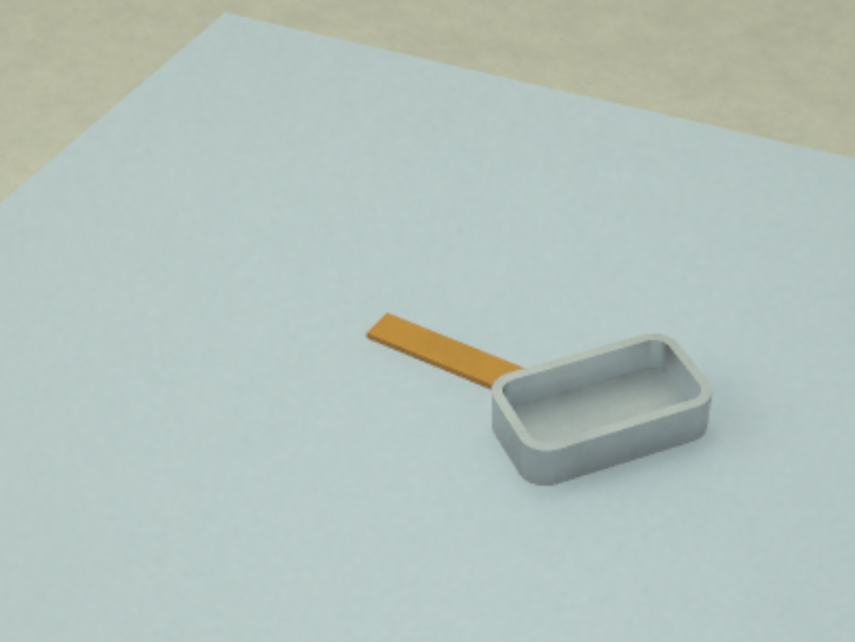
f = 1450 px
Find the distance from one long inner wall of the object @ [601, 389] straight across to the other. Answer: 4.1 cm
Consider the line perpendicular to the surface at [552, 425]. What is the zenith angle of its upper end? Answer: 0°
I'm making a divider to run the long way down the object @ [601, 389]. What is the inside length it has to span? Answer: 7.9 cm
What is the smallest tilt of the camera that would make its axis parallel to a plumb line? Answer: 50°
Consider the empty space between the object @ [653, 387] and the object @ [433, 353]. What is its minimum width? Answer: 0.8 cm
